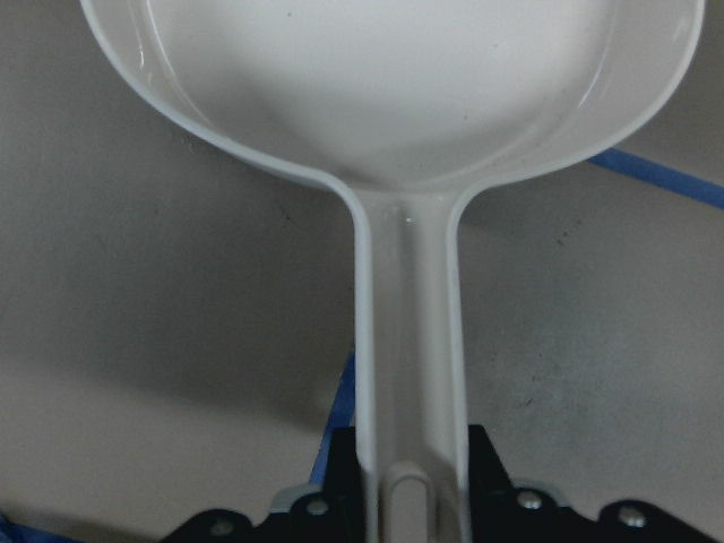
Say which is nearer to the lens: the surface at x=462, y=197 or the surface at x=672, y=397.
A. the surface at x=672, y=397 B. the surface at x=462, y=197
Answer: B
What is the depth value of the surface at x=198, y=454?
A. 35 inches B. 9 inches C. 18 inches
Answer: B
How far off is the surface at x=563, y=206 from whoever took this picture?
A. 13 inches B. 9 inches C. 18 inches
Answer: B
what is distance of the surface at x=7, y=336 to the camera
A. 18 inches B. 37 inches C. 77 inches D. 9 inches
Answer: D
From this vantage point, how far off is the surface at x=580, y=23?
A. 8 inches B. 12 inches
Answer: A
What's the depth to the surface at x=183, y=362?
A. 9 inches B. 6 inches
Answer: A
